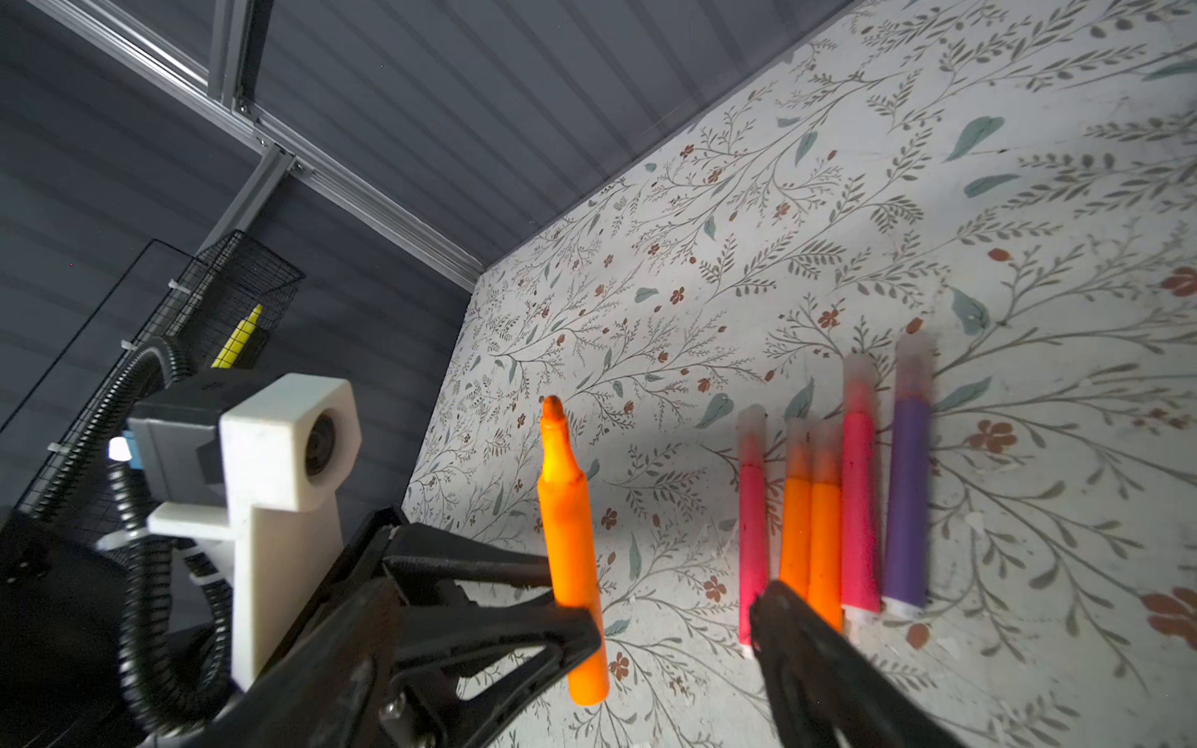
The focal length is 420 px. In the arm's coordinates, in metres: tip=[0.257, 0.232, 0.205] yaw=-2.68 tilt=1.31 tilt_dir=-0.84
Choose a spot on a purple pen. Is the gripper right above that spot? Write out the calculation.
Purple pen: at (904, 585)
Where the gripper would land: (864, 682)
Gap right in the picture ≈ 0.035 m
Gap up in the picture ≈ 0.030 m
Picture right, in the arm's axes = (cos(yaw), sin(yaw)) = (cos(-2.68), sin(-2.68)) = (-0.895, -0.445)
Picture up, in the arm's axes = (-sin(yaw), cos(yaw)) = (0.445, -0.895)
Move = gap right × picture right + gap up × picture up = 0.035 × (-0.895, -0.445) + 0.030 × (0.445, -0.895) = (-0.018, -0.042) m
Goal = tip + move = (0.257, 0.232) + (-0.018, -0.042) = (0.239, 0.190) m
Length of the move = √((-0.018)² + (-0.042)²) = 0.046 m
Lined up (within 0.02 m)? 0.046 ≥ 0.02, so no
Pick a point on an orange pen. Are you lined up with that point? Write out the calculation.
Orange pen: at (563, 489)
Where the gripper would land: (864, 682)
Gap right in the picture ≈ -0.010 m
Gap up in the picture ≈ 0.032 m
Picture right, in the arm's axes = (cos(yaw), sin(yaw)) = (cos(-2.68), sin(-2.68)) = (-0.895, -0.445)
Picture up, in the arm's axes = (-sin(yaw), cos(yaw)) = (0.445, -0.895)
Move = gap right × picture right + gap up × picture up = -0.010 × (-0.895, -0.445) + 0.032 × (0.445, -0.895) = (0.023, -0.024) m
Goal = tip + move = (0.257, 0.232) + (0.023, -0.024) = (0.280, 0.208) m
Length of the move = √(0.023² + (-0.024)²) = 0.033 m
Lined up (within 0.02 m)? 0.033 ≥ 0.02, so no
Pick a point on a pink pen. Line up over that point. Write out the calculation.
Pink pen: at (754, 536)
Where the gripper would land: (864, 682)
Gap right in the picture ≈ -0.027 m
Gap up in the picture ≈ 0.068 m
Picture right, in the arm's axes = (cos(yaw), sin(yaw)) = (cos(-2.68), sin(-2.68)) = (-0.895, -0.445)
Picture up, in the arm's axes = (-sin(yaw), cos(yaw)) = (0.445, -0.895)
Move = gap right × picture right + gap up × picture up = -0.027 × (-0.895, -0.445) + 0.068 × (0.445, -0.895) = (0.054, -0.049) m
Goal = tip + move = (0.257, 0.232) + (0.054, -0.049) = (0.311, 0.183) m
Length of the move = √(0.054² + (-0.049)²) = 0.073 m
Lined up already (within 0.02 m)? 0.073 ≥ 0.02, so no
